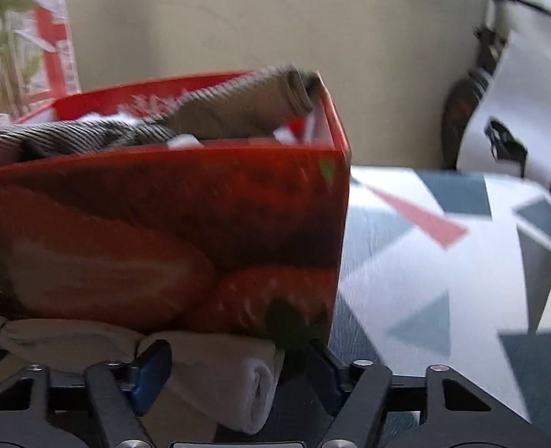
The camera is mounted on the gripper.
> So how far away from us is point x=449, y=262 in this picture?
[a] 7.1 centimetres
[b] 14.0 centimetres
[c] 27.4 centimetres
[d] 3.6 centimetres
[c] 27.4 centimetres
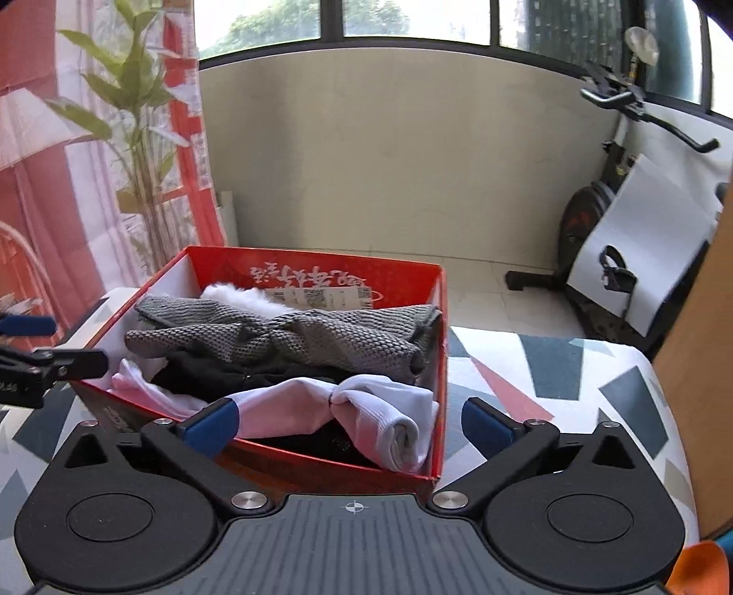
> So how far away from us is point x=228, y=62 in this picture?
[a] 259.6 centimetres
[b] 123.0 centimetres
[b] 123.0 centimetres
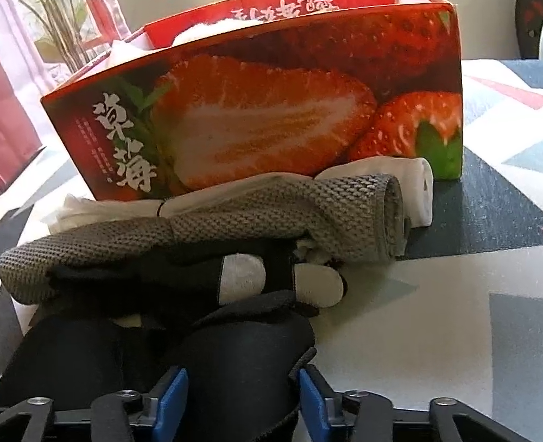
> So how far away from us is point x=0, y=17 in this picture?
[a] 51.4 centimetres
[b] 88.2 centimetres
[a] 51.4 centimetres
